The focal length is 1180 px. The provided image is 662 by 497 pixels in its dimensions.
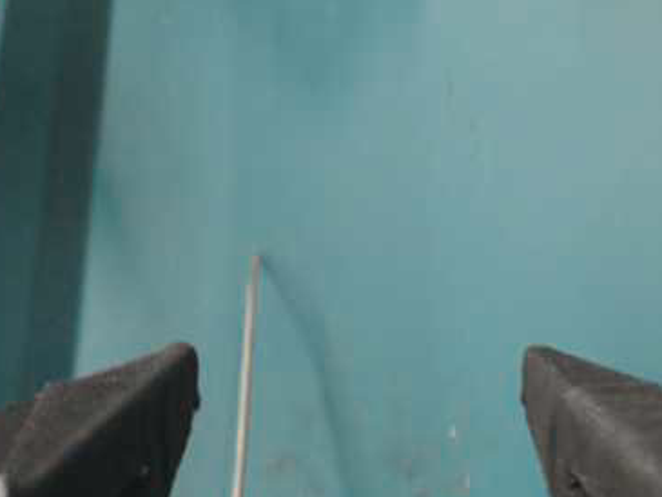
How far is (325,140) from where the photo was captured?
338 mm

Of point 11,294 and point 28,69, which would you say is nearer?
point 11,294

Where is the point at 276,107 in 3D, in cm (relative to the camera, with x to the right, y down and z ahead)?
(-1.6, -4.0, 34.5)

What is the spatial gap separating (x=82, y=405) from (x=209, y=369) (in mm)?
181

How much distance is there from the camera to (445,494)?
0.281m

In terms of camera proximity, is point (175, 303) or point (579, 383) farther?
point (175, 303)

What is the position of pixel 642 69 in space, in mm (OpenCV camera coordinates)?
(91, -52, 344)

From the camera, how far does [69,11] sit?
0.369m

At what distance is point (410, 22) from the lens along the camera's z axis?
0.359 metres

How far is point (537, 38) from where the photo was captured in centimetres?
35.3

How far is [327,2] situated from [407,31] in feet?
0.089

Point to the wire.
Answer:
(238, 479)

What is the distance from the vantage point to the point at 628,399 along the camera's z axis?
122 millimetres

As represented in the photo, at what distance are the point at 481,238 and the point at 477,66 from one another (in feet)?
0.196

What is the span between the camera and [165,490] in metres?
0.141

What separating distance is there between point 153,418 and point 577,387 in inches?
1.88

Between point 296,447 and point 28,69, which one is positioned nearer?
point 296,447

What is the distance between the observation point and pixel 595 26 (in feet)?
1.162
